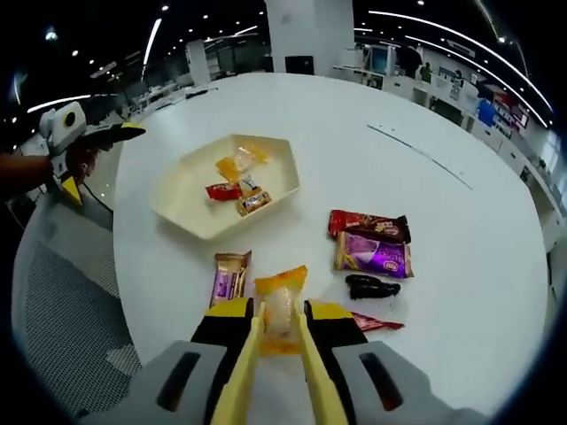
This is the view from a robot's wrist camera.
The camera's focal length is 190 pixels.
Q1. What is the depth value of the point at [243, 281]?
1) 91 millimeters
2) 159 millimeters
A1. 2

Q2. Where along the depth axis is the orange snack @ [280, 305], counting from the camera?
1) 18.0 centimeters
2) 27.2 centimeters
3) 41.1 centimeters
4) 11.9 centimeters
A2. 4

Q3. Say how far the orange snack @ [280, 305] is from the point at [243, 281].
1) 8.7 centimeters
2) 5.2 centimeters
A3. 2

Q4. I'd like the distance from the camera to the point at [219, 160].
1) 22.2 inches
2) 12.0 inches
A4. 2

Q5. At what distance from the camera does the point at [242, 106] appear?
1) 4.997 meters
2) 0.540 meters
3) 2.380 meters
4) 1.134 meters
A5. 2

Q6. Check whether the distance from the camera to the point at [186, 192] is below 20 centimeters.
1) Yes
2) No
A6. 2

